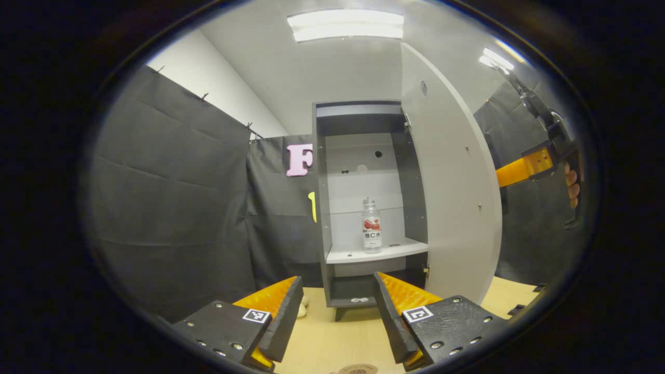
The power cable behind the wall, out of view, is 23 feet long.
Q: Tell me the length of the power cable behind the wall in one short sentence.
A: The power cable behind the wall is 23 feet long.
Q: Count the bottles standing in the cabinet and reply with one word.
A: One
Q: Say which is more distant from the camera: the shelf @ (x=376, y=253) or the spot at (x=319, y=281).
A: spot at (x=319, y=281)
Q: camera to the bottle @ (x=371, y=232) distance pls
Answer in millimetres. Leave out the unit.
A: 549
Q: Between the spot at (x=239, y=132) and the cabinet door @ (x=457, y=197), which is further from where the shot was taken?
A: spot at (x=239, y=132)
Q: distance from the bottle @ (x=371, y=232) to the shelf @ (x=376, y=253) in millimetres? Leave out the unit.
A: 88
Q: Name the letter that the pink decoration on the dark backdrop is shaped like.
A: The letter F
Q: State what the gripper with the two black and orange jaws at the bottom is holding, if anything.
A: Nothing; its jaws are empty
